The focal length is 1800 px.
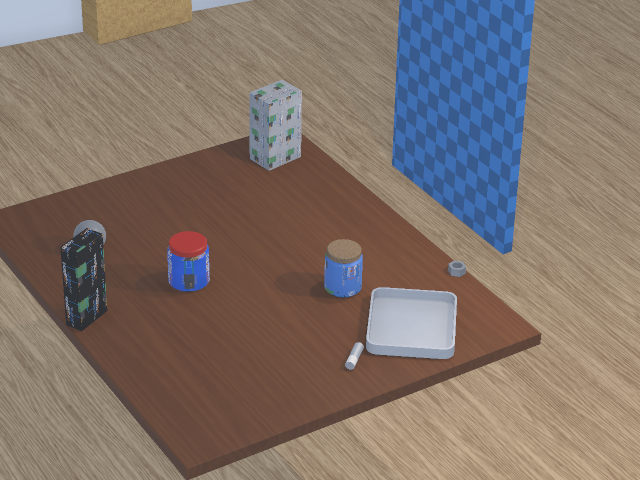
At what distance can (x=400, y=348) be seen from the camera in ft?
11.27

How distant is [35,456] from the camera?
4.21 meters

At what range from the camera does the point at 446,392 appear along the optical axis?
4.43 m

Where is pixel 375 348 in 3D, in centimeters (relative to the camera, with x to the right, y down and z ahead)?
(10.6, 20.7, 344.0)

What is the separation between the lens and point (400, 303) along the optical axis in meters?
3.58

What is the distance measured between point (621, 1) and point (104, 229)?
120.99 inches

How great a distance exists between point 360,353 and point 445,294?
0.835 ft

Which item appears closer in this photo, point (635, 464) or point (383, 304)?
point (383, 304)

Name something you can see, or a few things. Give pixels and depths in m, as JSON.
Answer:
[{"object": "battery", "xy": [354, 355], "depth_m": 3.414}, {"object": "box", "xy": [275, 124], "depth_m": 3.948}]

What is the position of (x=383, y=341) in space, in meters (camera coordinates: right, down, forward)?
(0.123, 0.196, 3.477)

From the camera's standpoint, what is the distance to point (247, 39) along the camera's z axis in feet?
19.63

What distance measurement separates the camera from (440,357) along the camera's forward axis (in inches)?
135.31

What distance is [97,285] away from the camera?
11.448 feet

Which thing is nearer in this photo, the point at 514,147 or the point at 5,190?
the point at 514,147

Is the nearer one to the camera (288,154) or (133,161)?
(288,154)

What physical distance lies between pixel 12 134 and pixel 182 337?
6.985 ft

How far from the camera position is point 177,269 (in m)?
3.58

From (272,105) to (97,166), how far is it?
1487 mm
